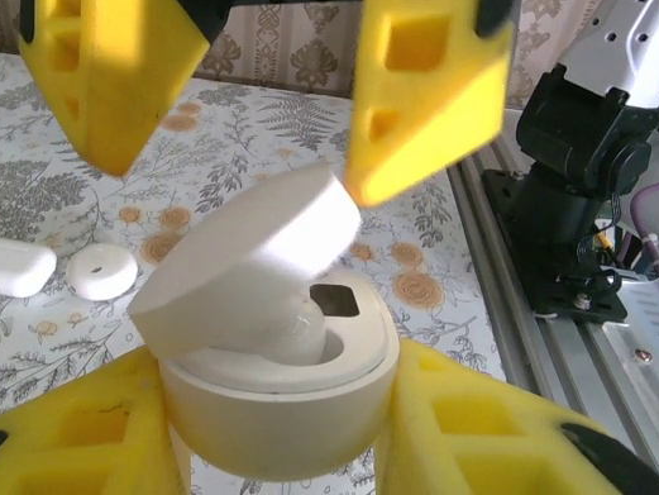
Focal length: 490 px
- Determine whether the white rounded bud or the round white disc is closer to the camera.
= white rounded bud
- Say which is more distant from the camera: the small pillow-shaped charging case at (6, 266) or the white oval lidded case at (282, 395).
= small pillow-shaped charging case
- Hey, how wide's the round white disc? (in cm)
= 4.9
